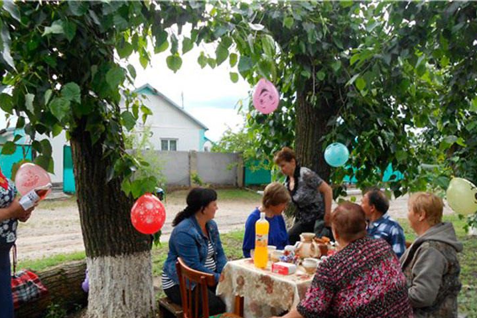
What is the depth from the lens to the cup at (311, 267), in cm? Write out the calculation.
Opposite edges: (301, 263), (318, 263)
True size parallel to the image plane ~ 12.0 cm
Apparent size = 318 - 301 = 17 px
Focal length ~ 380 px
Depth = focal length * true size / apparent size = 380 * 12.0 / 17 = 268.2 cm
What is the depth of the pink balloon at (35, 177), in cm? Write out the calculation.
Opposite edges: (15, 186), (49, 174)
True size parallel to the image plane ~ 24.8 cm
Apparent size = sqrt((49 - 15)**2 + (186 - 174)**2) = 36 px
Depth = focal length * true size / apparent size = 380 * 24.8 / 36 = 261.8 cm
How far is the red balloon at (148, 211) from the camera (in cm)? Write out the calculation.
Opposite edges: (148, 193), (148, 234)
True size parallel to the image plane ~ 31.5 cm
Apparent size = 234 - 193 = 41 px
Depth = focal length * true size / apparent size = 380 * 31.5 / 41 = 292.0 cm
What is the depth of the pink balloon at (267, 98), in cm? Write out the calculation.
Opposite edges: (263, 78), (263, 114)
True size parallel to the image plane ~ 38.4 cm
Apparent size = 114 - 78 = 36 px
Depth = focal length * true size / apparent size = 380 * 38.4 / 36 = 405.3 cm
